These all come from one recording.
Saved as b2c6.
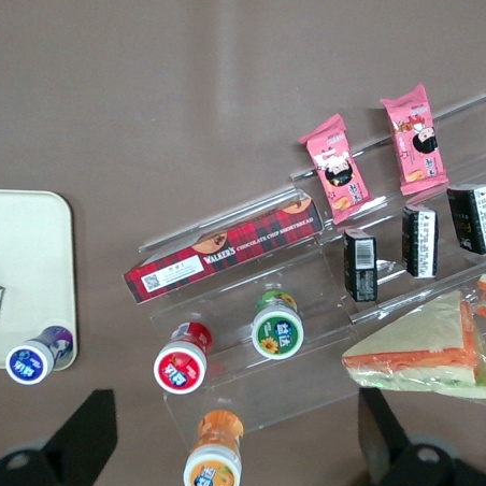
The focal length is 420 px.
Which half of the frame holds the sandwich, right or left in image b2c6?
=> right
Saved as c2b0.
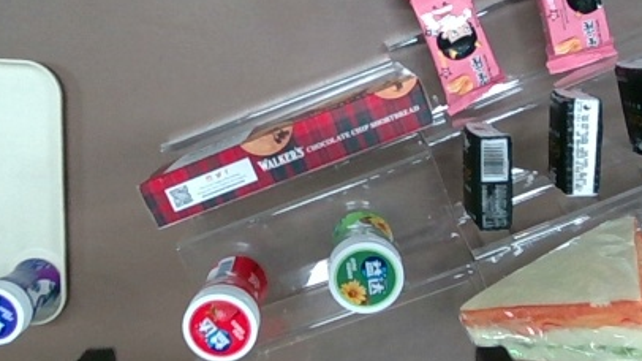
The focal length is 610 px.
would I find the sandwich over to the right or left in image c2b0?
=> right
